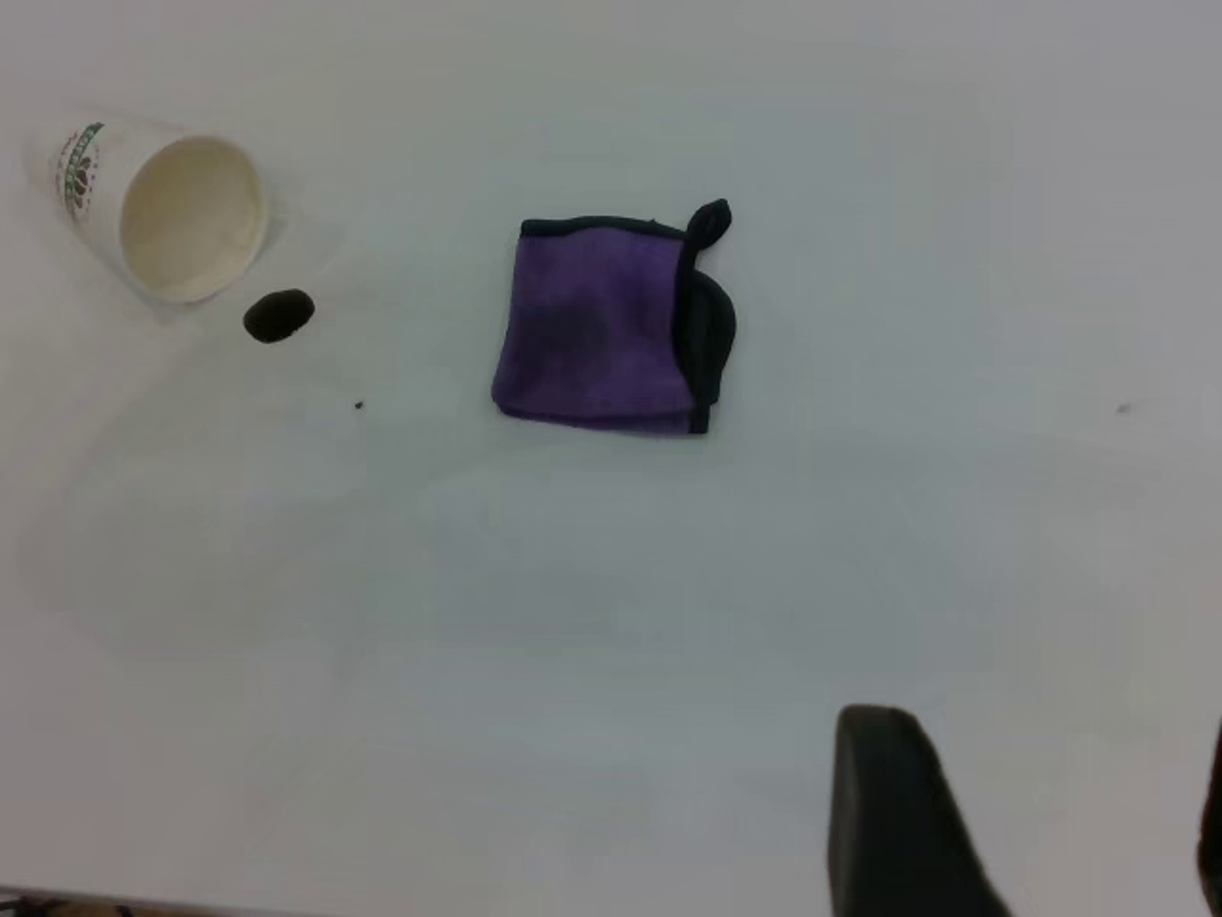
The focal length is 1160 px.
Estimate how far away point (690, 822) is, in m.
0.46
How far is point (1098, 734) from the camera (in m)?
0.47
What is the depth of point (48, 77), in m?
0.73
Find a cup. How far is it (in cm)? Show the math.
Position in the image: (167, 201)
Opposite edges: (97, 249), (210, 135)
Size in pixels = sqrt((210 - 97)**2 + (249 - 135)**2) = 161 px
Actual size ~ 8.1 cm
Distance = focal length * actual size / size in pixels = 1160 * 8.1 / 161 = 58.4 cm
